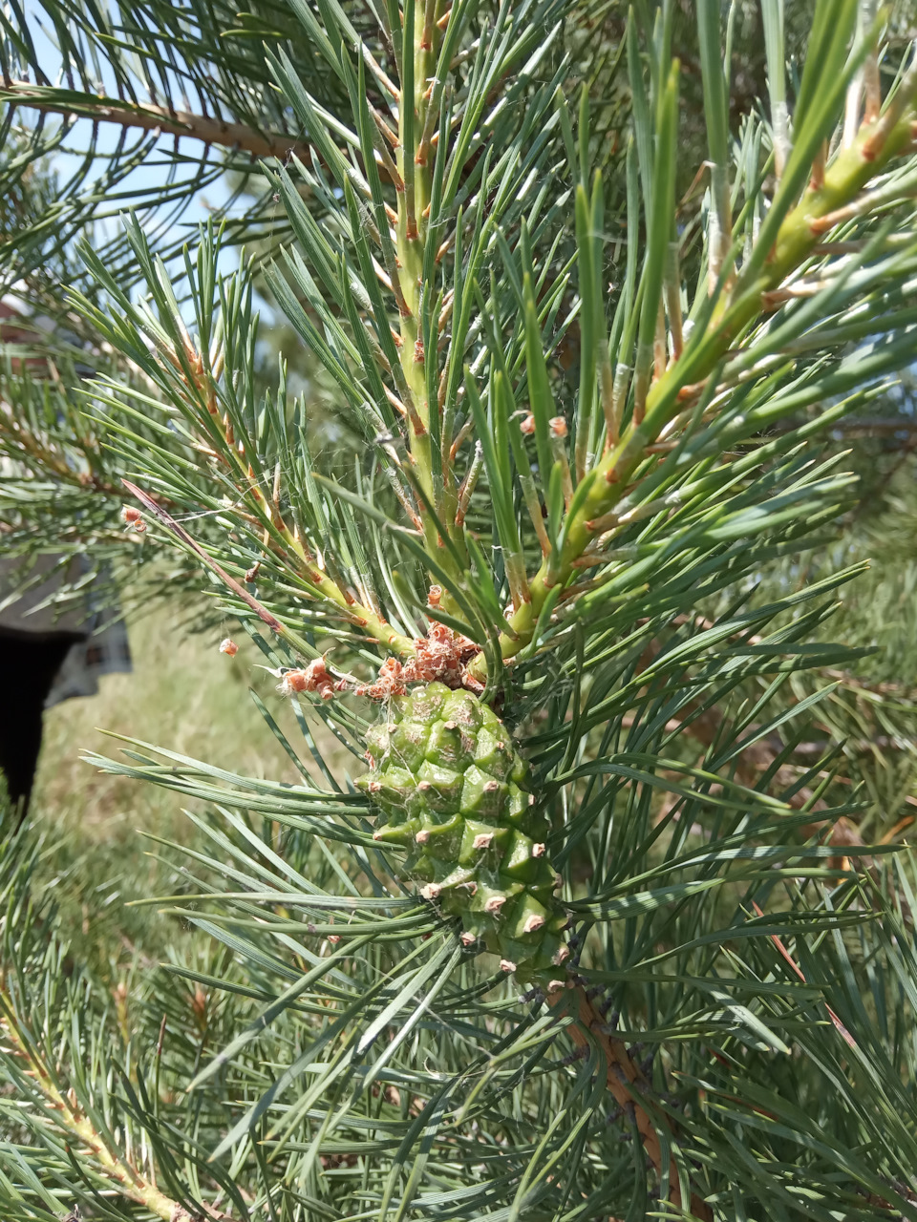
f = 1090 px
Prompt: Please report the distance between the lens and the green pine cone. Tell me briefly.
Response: Somewhere near 15.9 centimetres.

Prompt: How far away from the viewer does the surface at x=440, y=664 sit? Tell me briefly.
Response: 16.5 centimetres.

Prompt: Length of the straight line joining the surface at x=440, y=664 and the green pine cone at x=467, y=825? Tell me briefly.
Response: The distance is about 2.4 centimetres.

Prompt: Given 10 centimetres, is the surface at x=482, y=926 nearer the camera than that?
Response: nope

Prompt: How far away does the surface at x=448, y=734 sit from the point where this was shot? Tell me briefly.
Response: The camera is 15.9 centimetres from the surface at x=448, y=734.

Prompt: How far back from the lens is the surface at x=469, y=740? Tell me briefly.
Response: Depth: 16.0 centimetres.

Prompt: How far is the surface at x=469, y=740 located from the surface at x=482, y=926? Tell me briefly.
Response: The distance is about 2.8 centimetres.

